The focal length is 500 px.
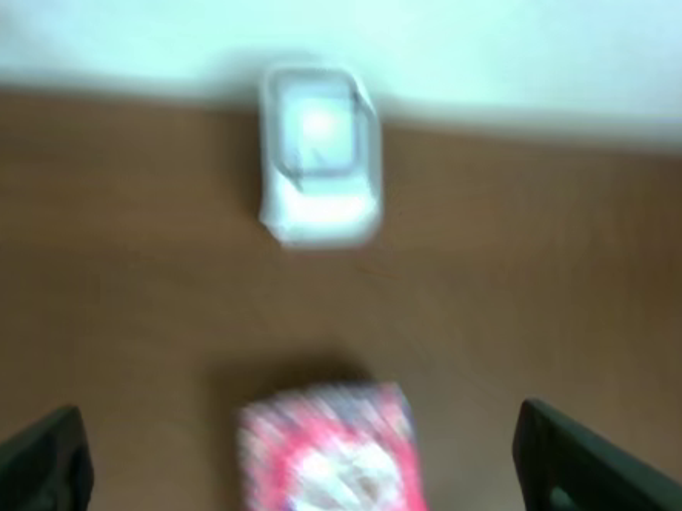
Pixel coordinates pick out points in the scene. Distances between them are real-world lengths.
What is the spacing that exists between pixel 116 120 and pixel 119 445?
284 mm

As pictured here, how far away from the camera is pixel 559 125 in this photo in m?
0.60

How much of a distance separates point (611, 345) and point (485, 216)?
0.623 ft

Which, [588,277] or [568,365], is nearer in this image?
[568,365]

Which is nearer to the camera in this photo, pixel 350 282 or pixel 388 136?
pixel 350 282

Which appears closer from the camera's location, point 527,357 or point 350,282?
point 350,282

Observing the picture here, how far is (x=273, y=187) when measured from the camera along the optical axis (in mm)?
416

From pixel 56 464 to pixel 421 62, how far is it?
1.520 ft

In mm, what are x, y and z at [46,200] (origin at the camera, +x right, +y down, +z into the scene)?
(-254, -47, 411)

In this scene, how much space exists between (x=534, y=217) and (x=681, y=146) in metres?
0.26

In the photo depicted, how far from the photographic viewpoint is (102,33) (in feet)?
1.28

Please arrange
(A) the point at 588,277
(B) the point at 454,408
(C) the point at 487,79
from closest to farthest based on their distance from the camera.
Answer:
(B) the point at 454,408 < (C) the point at 487,79 < (A) the point at 588,277

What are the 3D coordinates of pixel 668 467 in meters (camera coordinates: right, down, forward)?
(0.330, 0.214, 0.527)

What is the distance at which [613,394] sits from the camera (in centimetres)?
53.0

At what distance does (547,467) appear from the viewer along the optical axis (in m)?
0.09

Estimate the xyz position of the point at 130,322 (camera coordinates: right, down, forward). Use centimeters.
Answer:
(-17.7, 5.6, 40.8)

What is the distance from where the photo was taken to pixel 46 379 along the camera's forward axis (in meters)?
0.38

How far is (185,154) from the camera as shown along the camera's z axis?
1.505ft

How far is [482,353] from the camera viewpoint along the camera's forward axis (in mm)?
497

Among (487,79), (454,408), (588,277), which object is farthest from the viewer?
(588,277)

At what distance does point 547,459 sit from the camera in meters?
0.09

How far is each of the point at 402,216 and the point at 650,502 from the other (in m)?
0.45

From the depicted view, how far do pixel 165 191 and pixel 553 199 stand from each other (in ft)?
1.36
